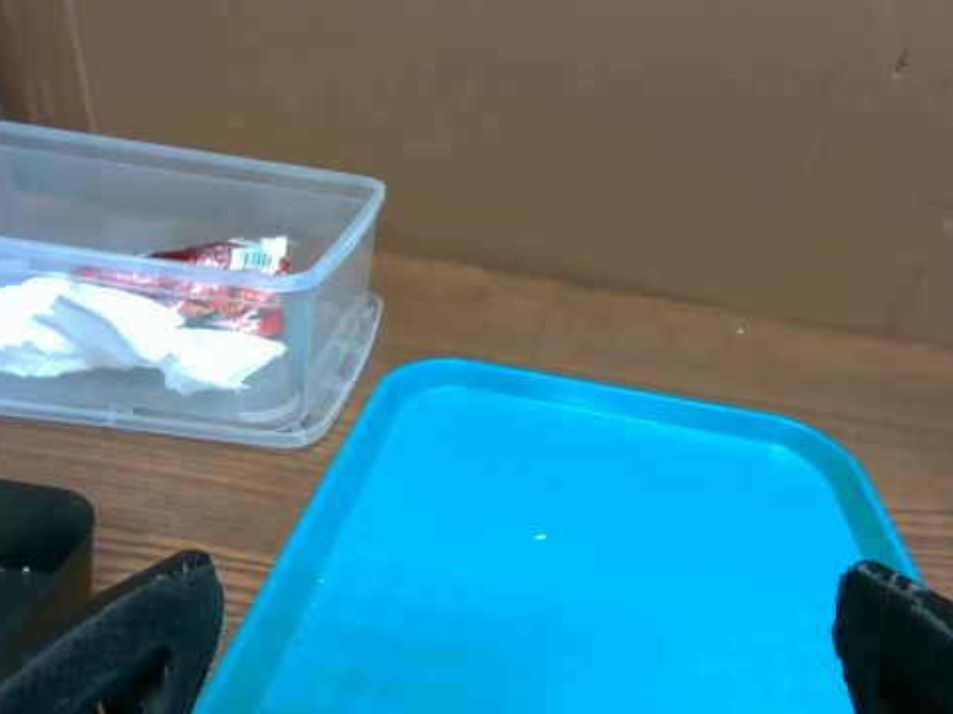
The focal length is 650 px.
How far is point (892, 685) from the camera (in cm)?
8.3
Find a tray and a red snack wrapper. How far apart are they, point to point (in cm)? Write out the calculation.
Tray: pixel (576, 544), depth ≈ 32.7 cm
Red snack wrapper: pixel (237, 308), depth ≈ 32.1 cm
Offset in the image plane ≈ 20.7 cm
Depth offset = 32.7 - 32.1 = 0.6 cm
Total distance = √(offset in the image plane² + depth offset²) = √(20.7² + 0.6²) = 20.7 cm
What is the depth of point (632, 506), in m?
0.356
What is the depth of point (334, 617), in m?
0.269
